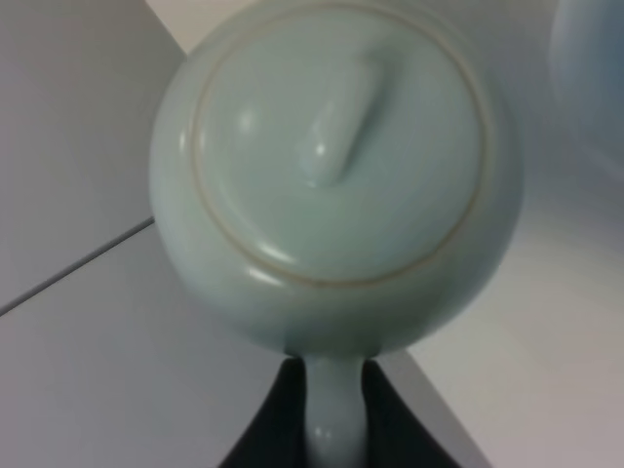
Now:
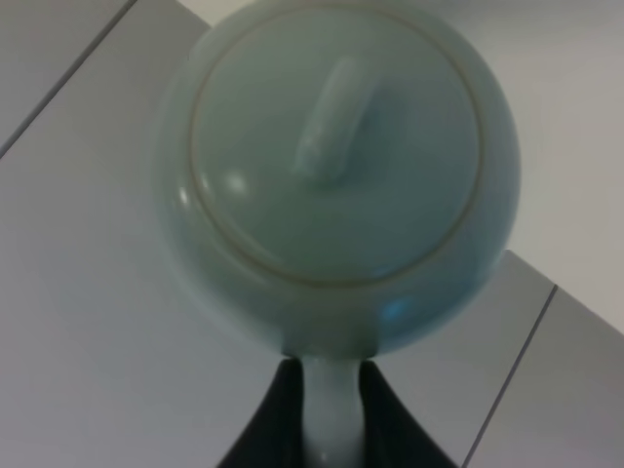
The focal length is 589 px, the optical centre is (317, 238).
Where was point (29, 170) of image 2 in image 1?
[90, 293]
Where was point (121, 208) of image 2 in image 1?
[163, 356]
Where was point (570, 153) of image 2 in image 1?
out of view
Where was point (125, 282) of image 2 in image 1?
[139, 437]
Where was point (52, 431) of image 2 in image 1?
out of view
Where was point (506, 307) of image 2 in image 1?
out of view
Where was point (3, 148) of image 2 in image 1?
[74, 265]
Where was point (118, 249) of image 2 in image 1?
[145, 398]
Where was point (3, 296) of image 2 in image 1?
[13, 415]
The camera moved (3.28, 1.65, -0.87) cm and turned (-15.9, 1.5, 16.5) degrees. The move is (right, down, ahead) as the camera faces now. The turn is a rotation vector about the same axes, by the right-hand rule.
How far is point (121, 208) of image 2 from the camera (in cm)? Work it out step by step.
Match in image 1: (163, 356)
Lens distortion: small
With the camera's turn undone = (163, 356) rotated by (15.9, -1.5, -16.5) degrees = (167, 234)
Shift in x = 167 − 121 = 46 px
Pixels from centre = 167 − 317 = -150 px
Depth = (focal length × move right − pixels from centre × move ahead) ÷ shift = (589 × 3.28 − (-150) × (-0.87)) ÷ 46 = (1931.92 − 130.5) ÷ 46 = 1801.42 ÷ 46 = 39.2 cm
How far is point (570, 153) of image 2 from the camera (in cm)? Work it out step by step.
Match in image 1: out of view, so can't triangulate
Depth ≈ 24.8 cm
